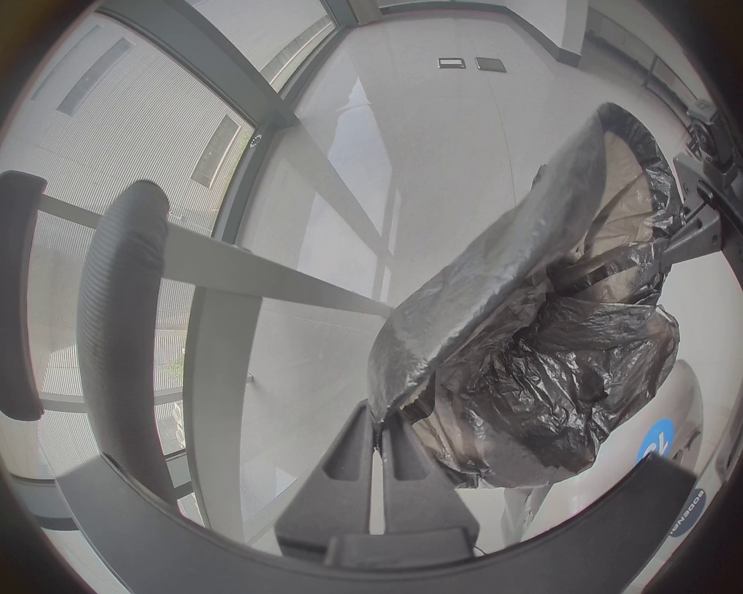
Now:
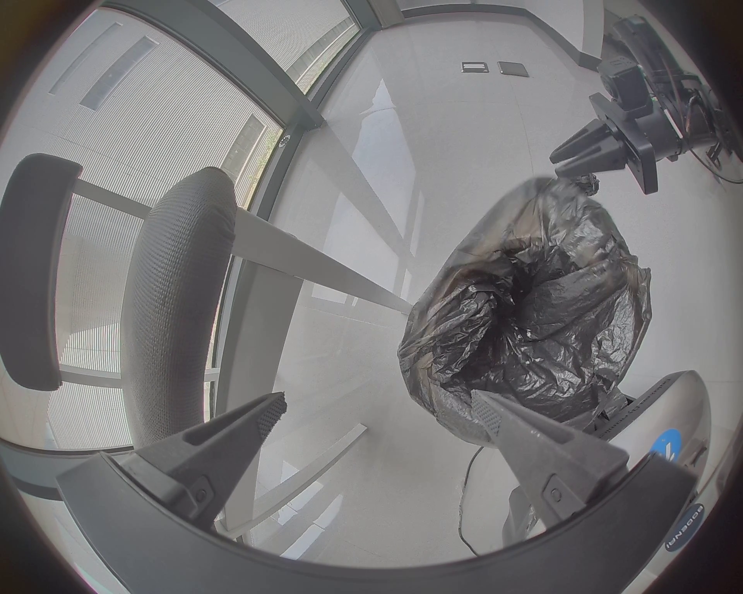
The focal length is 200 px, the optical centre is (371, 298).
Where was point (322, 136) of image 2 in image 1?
[294, 134]
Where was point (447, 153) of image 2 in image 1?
[424, 149]
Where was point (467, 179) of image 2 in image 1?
[445, 174]
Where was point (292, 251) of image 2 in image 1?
[244, 267]
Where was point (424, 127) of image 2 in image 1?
[400, 122]
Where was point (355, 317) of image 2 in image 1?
[334, 322]
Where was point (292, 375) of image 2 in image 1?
[273, 383]
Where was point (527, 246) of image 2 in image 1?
moved
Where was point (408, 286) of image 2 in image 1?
[388, 284]
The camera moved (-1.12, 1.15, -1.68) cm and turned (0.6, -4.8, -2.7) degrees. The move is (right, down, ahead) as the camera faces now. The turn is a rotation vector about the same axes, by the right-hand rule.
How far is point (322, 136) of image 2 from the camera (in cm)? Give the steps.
Same point in image 1: (294, 134)
Lens distortion: too large to triangulate
Depth by eye ≈ 69.5 cm
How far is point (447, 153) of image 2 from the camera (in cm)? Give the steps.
Same point in image 1: (424, 149)
Lens distortion: too large to triangulate
Depth by eye ≈ 47.8 cm
